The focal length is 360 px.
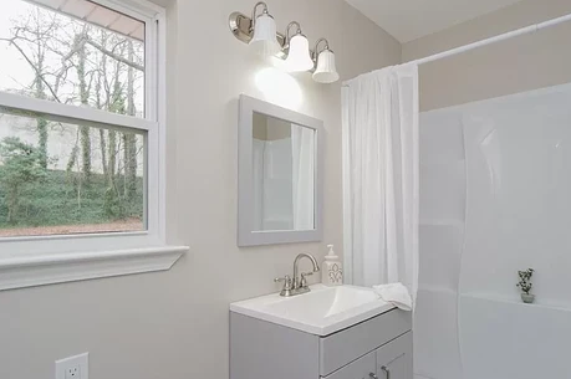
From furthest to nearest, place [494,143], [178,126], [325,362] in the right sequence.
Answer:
1. [494,143]
2. [178,126]
3. [325,362]

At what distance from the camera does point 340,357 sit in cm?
125

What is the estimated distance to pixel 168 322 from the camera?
1.35 meters

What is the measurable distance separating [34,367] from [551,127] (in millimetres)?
2538

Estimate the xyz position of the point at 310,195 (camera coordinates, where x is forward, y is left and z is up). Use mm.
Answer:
(1963, -143, -36)

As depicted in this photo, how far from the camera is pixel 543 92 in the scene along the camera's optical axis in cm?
200

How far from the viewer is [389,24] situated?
252cm

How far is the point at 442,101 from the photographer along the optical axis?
255 cm

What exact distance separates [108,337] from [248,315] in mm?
476

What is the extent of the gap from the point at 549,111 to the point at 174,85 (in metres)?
2.00

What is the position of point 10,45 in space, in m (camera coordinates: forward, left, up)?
(1.20, 0.81, 0.43)

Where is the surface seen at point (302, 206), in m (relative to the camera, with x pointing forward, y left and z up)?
(1.92, -0.10, -0.10)

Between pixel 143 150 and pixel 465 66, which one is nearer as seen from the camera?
pixel 143 150

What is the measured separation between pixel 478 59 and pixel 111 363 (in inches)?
104

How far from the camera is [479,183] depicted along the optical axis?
7.24ft

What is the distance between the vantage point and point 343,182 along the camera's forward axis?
6.61 feet

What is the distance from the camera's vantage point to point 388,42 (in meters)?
2.64

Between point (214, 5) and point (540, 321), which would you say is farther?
point (540, 321)

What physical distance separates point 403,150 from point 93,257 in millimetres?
1388

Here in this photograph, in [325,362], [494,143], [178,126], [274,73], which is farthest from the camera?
[494,143]

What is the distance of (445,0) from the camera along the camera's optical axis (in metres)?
2.23

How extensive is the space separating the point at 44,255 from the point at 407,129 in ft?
5.09

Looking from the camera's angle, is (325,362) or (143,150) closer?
(325,362)
